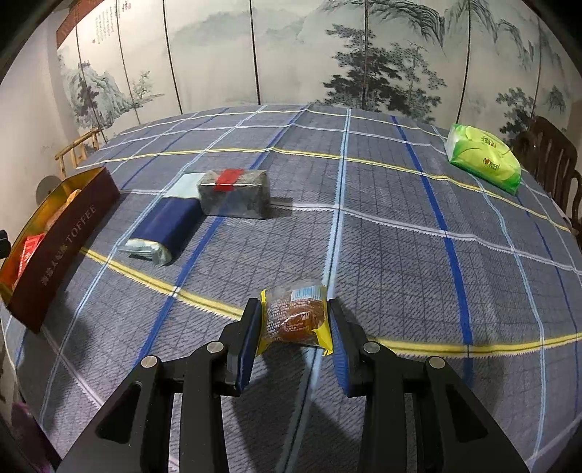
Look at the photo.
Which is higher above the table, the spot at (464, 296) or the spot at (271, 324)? The spot at (271, 324)
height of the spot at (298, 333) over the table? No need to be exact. 2 cm
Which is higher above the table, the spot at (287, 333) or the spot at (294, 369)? The spot at (287, 333)
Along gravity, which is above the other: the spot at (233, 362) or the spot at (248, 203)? The spot at (233, 362)
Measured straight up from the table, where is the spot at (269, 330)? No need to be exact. 2 cm
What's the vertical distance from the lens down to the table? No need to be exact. 13 cm
